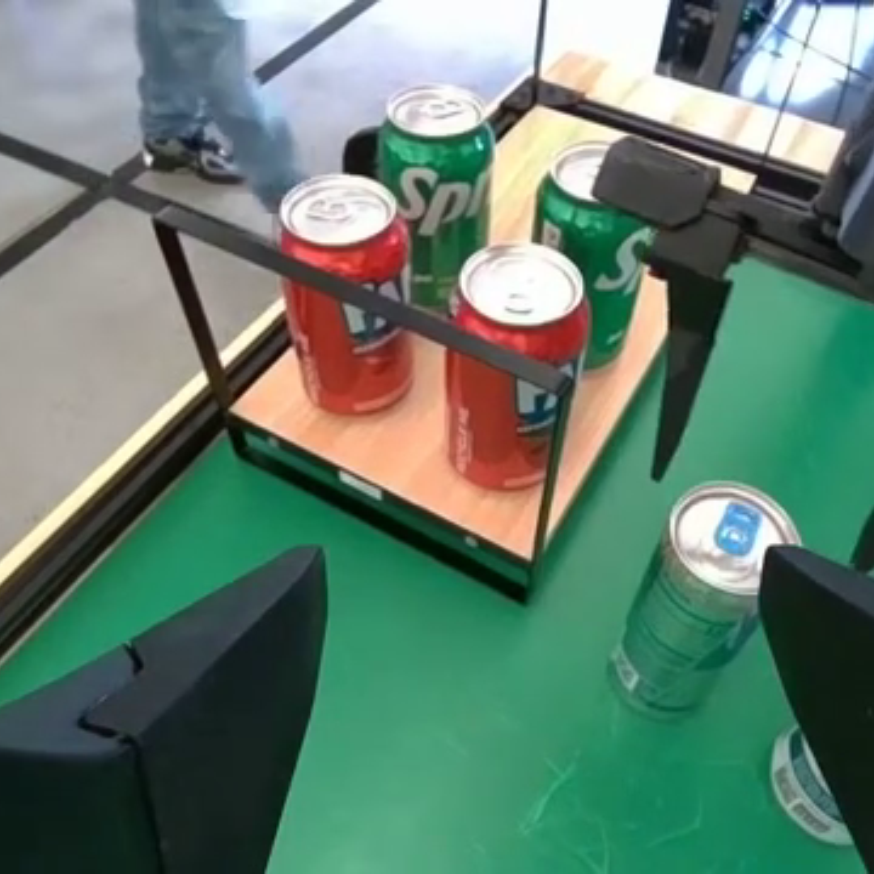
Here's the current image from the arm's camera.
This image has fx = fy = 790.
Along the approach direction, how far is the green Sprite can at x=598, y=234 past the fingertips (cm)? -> 31.6 centimeters.
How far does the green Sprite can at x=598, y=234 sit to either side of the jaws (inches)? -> 2.0 inches right.
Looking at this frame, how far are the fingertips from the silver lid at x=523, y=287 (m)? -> 0.258 meters.
